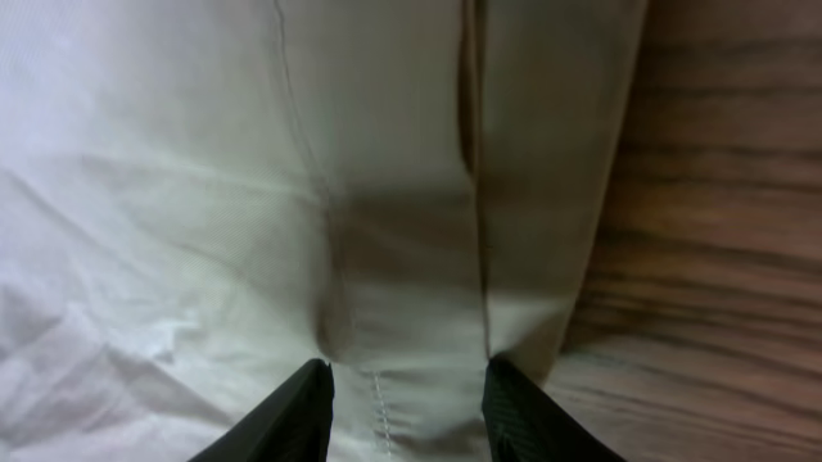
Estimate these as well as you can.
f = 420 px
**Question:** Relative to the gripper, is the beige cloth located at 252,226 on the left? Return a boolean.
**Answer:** True

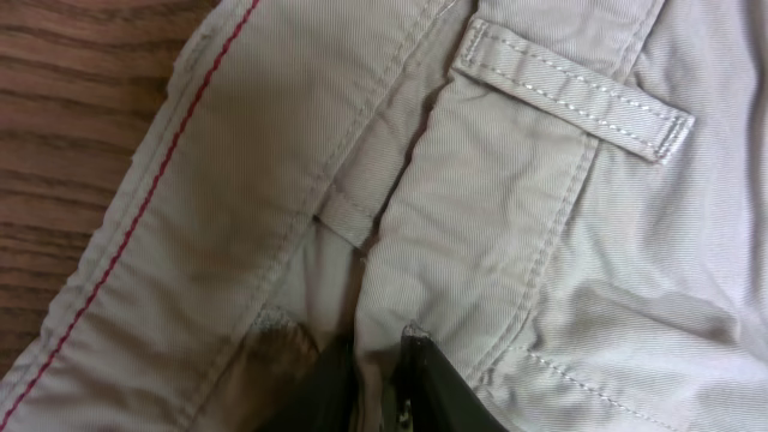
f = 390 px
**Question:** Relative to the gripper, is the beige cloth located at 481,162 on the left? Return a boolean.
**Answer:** False

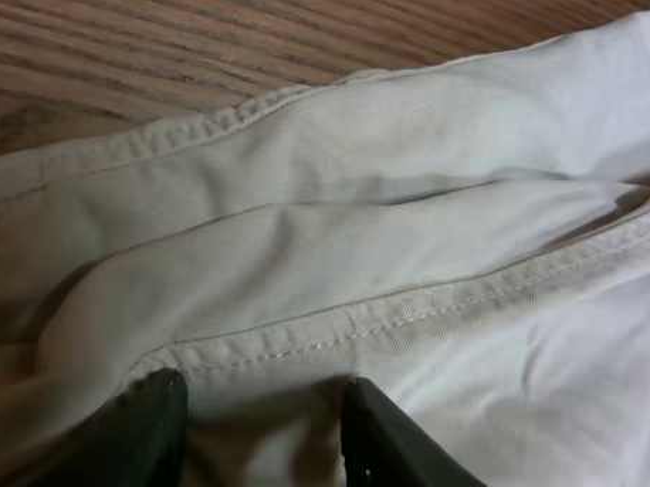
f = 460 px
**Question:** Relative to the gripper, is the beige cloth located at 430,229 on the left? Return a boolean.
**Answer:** False

